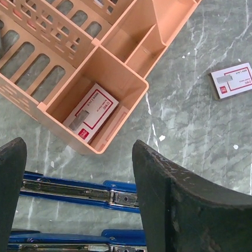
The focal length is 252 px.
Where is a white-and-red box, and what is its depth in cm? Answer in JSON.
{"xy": [91, 112], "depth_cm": 29.8}
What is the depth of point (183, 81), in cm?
34.8
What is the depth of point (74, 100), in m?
0.305
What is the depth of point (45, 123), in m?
0.277
